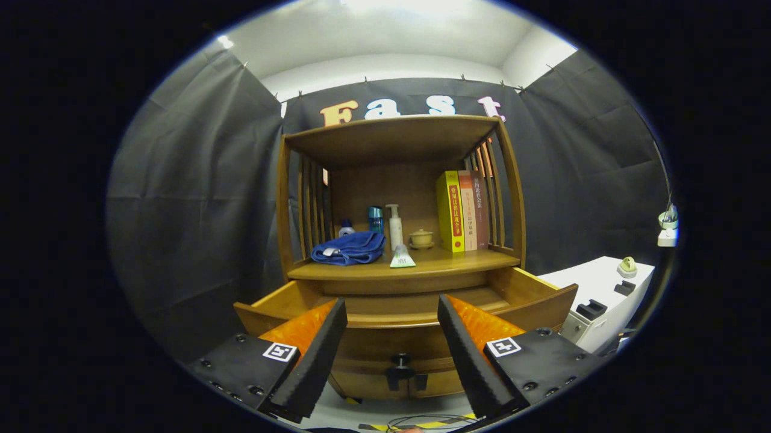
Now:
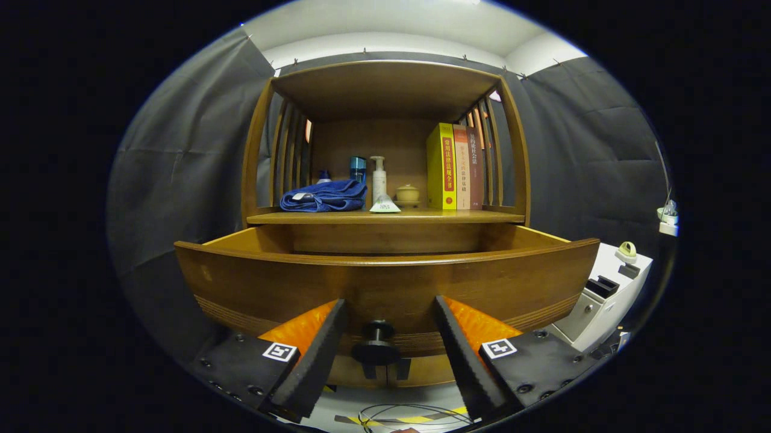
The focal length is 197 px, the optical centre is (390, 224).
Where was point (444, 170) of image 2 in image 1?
[452, 217]
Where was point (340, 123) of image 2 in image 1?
[354, 170]
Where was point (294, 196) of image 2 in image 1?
[324, 251]
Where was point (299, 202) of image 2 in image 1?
[329, 256]
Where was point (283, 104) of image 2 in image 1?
[300, 160]
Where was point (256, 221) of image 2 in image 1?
[296, 276]
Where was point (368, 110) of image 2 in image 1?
[379, 158]
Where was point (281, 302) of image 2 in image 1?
[341, 351]
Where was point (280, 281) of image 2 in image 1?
[342, 340]
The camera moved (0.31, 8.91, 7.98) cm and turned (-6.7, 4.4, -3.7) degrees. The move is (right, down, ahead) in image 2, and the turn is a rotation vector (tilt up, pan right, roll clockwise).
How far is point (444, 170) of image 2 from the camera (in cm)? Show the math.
Match in image 1: (452, 217)
Lens distortion: too large to triangulate
Estimated depth: about 50.7 cm
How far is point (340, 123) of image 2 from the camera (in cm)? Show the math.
Match in image 1: (354, 170)
Lens distortion: too large to triangulate
Estimated depth: about 64.4 cm
